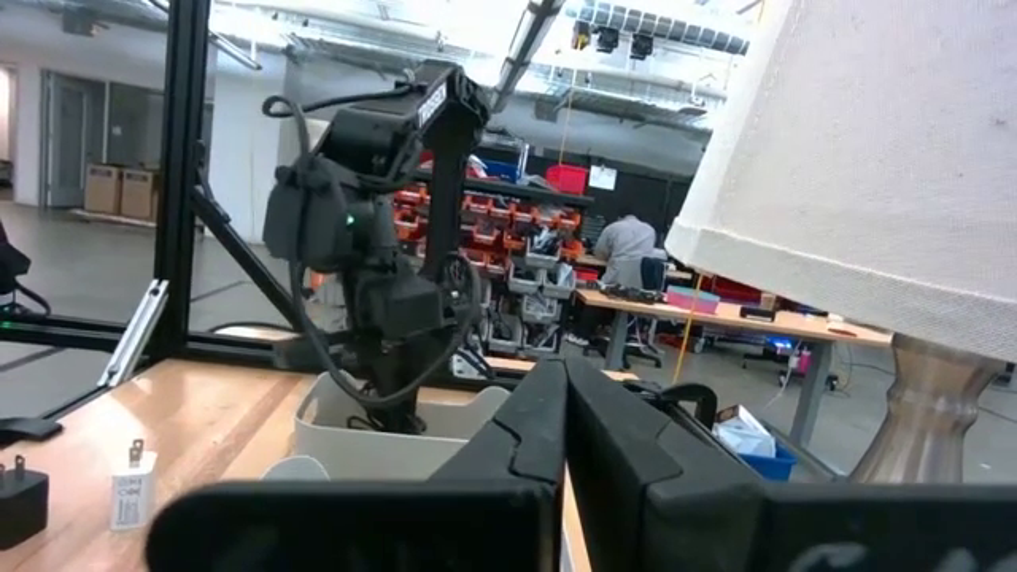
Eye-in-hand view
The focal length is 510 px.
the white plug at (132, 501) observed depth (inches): 14.7
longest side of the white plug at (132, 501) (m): 0.068
